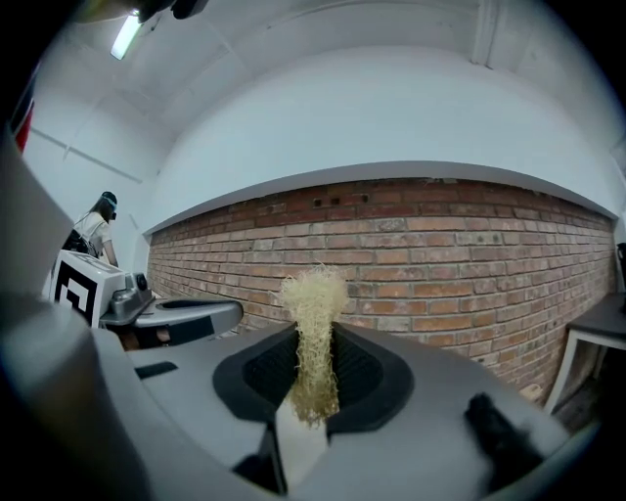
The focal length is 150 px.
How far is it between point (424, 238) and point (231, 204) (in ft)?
3.298

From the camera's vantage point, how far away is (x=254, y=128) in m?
0.689

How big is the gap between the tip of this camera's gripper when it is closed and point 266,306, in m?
0.581

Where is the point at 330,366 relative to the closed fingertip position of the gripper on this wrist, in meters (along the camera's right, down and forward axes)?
(0.017, 0.026, -0.020)

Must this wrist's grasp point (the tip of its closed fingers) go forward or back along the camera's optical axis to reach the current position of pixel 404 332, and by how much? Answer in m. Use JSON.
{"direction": "forward", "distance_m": 0.324}

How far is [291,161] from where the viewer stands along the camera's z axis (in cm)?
53.4

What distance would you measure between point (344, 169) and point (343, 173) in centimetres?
2.3

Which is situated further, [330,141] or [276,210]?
[276,210]

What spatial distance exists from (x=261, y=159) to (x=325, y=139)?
30.3 centimetres

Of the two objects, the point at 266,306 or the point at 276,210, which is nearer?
the point at 266,306

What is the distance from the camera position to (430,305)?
1.373 ft

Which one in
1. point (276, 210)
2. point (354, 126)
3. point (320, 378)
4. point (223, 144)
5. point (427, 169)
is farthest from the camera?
point (223, 144)

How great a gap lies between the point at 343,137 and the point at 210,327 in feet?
2.169

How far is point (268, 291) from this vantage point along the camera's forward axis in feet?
2.044

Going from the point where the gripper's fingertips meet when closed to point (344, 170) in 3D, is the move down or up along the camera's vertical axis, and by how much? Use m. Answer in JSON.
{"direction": "up", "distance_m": 0.338}

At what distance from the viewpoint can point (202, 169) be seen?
801mm

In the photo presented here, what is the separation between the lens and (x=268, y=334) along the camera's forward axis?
8.4 cm

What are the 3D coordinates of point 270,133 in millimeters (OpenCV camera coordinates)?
(-233, -606, 626)

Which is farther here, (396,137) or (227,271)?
(227,271)

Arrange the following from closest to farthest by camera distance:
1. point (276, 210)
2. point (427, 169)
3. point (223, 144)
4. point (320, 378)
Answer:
point (320, 378)
point (427, 169)
point (276, 210)
point (223, 144)

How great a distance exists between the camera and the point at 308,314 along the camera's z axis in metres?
0.094

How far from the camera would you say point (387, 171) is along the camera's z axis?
0.462 metres

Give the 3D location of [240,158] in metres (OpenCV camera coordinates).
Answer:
(-0.404, -0.498, 0.664)

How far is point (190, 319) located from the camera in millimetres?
97

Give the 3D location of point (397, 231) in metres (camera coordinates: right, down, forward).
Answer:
(0.300, -0.073, 0.500)

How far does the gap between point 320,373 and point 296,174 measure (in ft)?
1.883

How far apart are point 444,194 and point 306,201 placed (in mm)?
582
